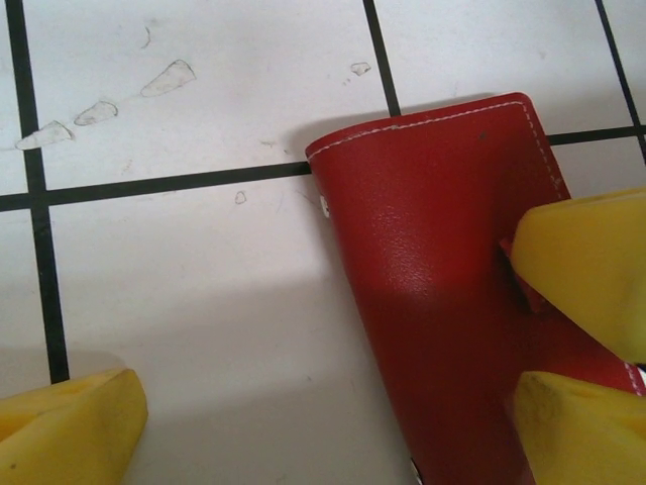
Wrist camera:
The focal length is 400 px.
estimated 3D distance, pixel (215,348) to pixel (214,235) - 3 cm
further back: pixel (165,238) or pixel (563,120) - pixel (563,120)
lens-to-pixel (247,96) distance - 11 cm
